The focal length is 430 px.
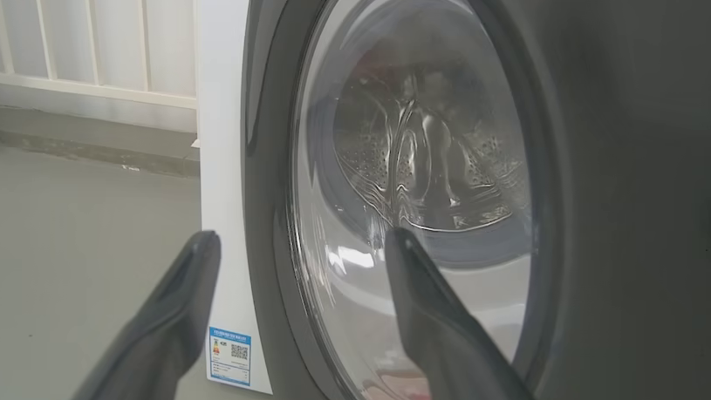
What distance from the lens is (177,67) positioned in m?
1.18

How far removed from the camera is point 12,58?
3.838 feet

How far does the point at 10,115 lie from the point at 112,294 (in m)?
0.96

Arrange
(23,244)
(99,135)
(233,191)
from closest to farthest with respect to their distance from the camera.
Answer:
(233,191) < (23,244) < (99,135)

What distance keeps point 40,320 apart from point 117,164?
663 mm

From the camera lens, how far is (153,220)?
3.361 ft

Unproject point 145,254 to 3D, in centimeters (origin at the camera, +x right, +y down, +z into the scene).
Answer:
(-47.1, 12.5, 91.4)

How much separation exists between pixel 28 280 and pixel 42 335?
0.565 feet

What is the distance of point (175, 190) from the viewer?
1.17 meters

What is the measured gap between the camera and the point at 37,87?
118.3cm

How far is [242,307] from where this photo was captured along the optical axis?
0.58 m

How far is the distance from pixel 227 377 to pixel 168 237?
0.45m

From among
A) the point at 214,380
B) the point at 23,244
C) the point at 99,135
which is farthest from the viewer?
the point at 99,135

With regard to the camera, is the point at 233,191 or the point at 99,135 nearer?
the point at 233,191

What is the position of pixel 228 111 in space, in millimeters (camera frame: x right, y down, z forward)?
(-139, -96, 449)

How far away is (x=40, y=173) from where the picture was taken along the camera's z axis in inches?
46.06

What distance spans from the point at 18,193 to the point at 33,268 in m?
0.38

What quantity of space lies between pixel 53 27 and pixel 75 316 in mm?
924

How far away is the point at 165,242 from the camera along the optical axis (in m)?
0.95

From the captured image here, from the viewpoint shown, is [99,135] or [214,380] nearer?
[214,380]

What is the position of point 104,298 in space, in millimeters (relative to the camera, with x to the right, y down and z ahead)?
(-490, 196, 787)

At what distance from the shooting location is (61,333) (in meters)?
0.70

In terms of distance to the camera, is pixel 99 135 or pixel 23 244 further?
pixel 99 135
